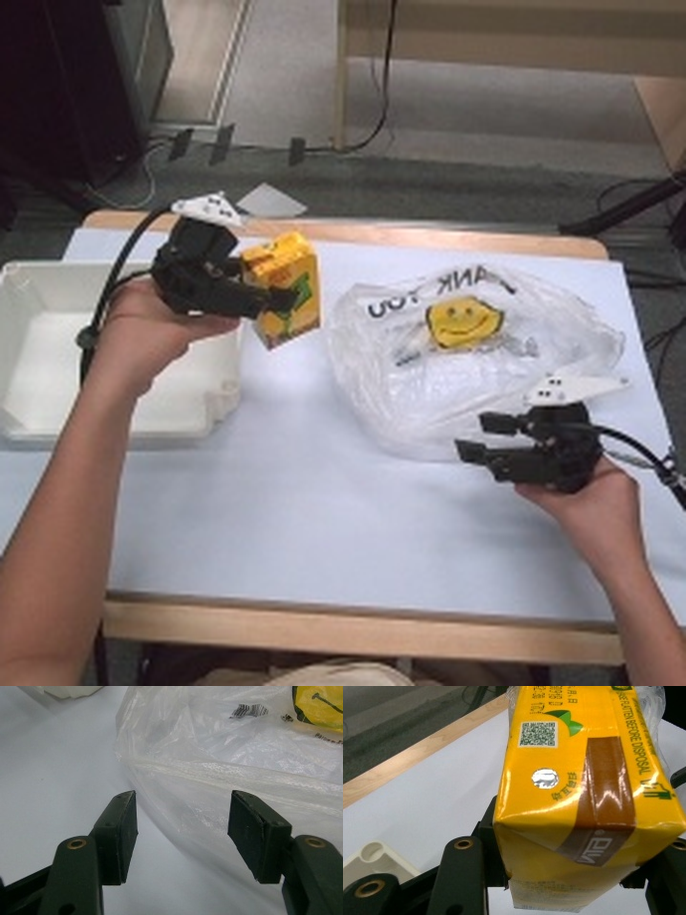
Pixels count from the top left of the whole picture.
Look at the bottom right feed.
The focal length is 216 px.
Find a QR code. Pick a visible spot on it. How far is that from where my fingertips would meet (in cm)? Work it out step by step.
Where the fingertips would meet: pixel (554, 817), depth ≈ 11.2 cm
QR code: pixel (537, 734), depth ≈ 6.5 cm
Ahead = object depth - fingertip depth = 6.5 - 11.2 = -4.7 cm
Right of the fingertips ≈ -1.0 cm
Down from the fingertips ≈ -2.8 cm
Distance = √(ahead² + right² + down²) = √((-4.7)² + (-1.0)² + (-2.8)²) = 5.6 cm
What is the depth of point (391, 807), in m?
0.283
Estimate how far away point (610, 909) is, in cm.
24.6
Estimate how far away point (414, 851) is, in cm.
25.6
